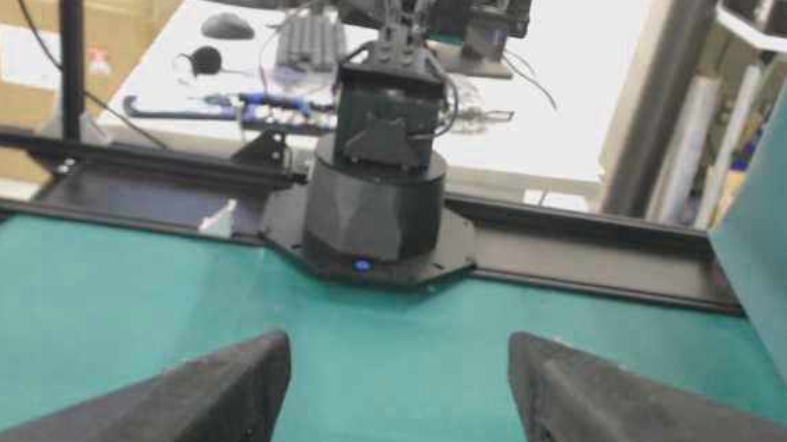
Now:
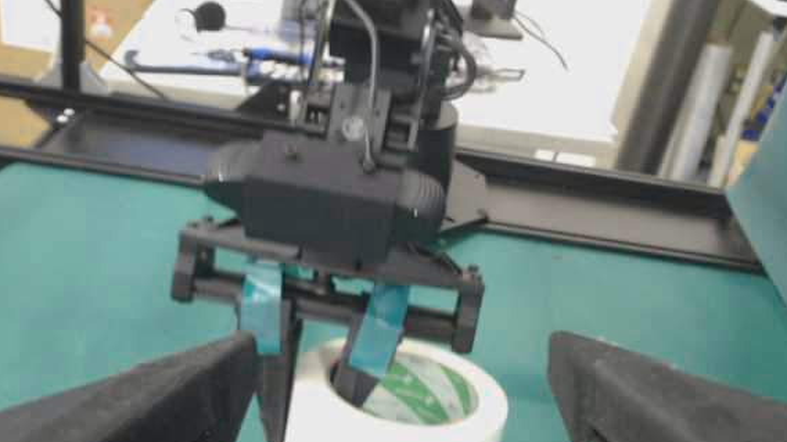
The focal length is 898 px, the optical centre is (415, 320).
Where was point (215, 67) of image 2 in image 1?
[212, 111]
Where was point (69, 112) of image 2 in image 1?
[70, 162]
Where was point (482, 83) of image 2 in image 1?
[472, 125]
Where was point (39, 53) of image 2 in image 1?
[38, 92]
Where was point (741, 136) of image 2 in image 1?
[731, 167]
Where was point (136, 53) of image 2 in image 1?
[134, 98]
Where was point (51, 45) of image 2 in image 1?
[51, 86]
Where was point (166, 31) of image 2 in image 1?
[164, 76]
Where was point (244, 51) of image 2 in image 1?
[240, 96]
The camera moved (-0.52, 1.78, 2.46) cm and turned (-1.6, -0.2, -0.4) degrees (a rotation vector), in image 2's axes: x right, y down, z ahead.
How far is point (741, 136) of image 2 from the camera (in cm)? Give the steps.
Match in image 1: (731, 167)
Lens distortion: small
With the camera's turn undone = (731, 167) rotated by (1.6, 0.2, 0.4) degrees = (737, 143)
Parallax in y = 143 − 136 = 7 px, too small to triangulate
Estimated depth ≈ 274.3 cm
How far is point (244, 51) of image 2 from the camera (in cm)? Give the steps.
Match in image 1: (240, 96)
Lens distortion: small
With the camera's turn undone = (240, 96) rotated by (1.6, 0.2, 0.4) degrees = (244, 68)
Parallax in y = 68 − 51 = 17 px
Pixels from centre = 68 − 320 = -252 px
Depth = (focal length × move down − pixels from centre × move ahead) / parallax = (898 × 1.78 − (-252) × 2.46) / 17 = (1598.44 − (-619.92)) / 17 = 2218.36 / 17 = 130.5 cm
